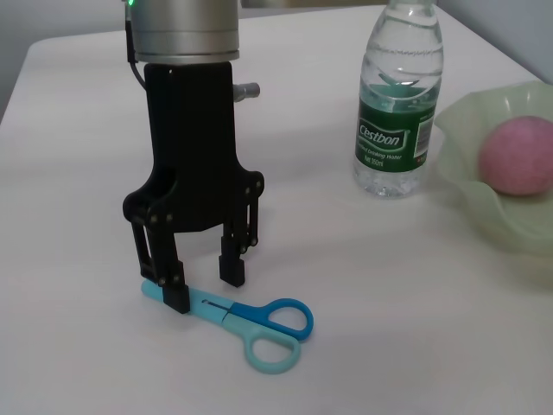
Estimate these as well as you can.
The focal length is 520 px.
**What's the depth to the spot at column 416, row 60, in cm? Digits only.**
37.3

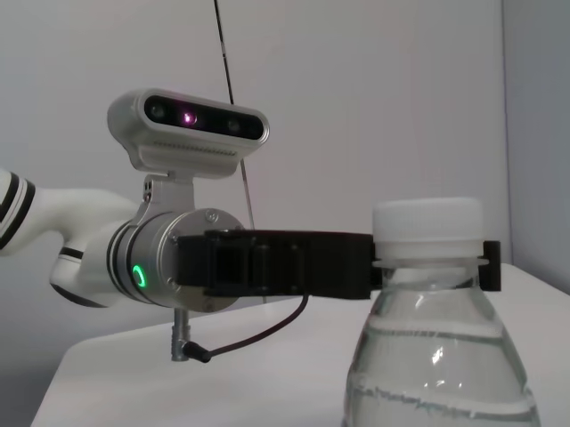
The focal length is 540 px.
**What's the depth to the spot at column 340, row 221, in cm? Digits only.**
73.4

